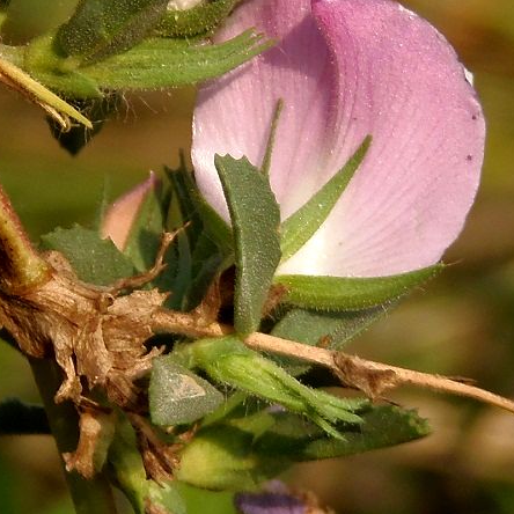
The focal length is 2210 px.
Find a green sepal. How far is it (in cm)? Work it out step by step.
Location: (286, 442)
Edges: (180, 463), (425, 419)
Apparent size = √((425 - 180)² + (463 - 419)²) = 249 px
True size ≈ 1.2 cm
Depth = focal length · true size / apparent size = 2210 · 1.2 / 249 = 10.7 cm
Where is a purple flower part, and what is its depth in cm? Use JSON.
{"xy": [337, 114], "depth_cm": 10.2}
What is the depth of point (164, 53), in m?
0.099
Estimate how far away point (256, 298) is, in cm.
9.8
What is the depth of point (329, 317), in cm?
10.2
